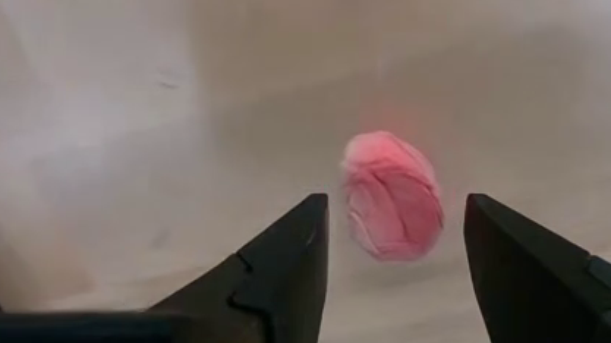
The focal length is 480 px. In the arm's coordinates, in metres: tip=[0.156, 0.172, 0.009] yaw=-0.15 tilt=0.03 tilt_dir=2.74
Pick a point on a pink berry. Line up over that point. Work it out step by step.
Pink berry: at (391, 194)
Spot straight below the gripper: (405, 212)
Gap right in the picture ~ -0.003 m
Gap up in the picture ~ 0.005 m
Picture right, in the arm's axes = (cos(yaw), sin(yaw)) = (cos(-0.15), sin(-0.15)) = (0.989, -0.149)
Picture up, in the arm's axes = (-sin(yaw), cos(yaw)) = (0.149, 0.989)
Move = gap right * picture right + gap up * picture up = -0.003 * (0.989, -0.149) + 0.005 * (0.149, 0.989) = (-0.002, 0.005) m
Target = tip + move = (0.156, 0.172) + (-0.002, 0.005) = (0.154, 0.177) m
Distance to move = sqrt((-0.002)**2 + 0.005**2) = 0.005 m
Lined up before moving (within 0.02 m)? 0.005 < 0.02, so yes
